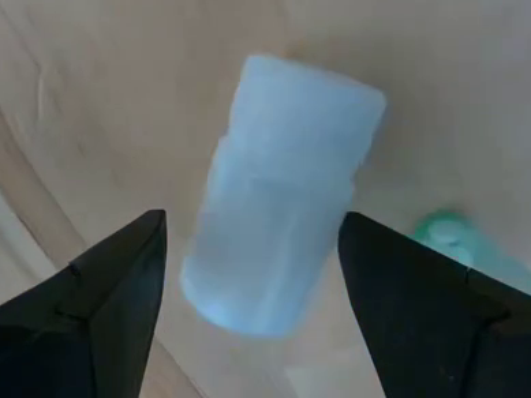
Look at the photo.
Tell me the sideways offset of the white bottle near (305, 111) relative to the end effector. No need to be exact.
right 8 millimetres
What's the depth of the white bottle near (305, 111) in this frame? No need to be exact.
~95 millimetres
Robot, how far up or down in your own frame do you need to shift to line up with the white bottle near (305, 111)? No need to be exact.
up 32 millimetres
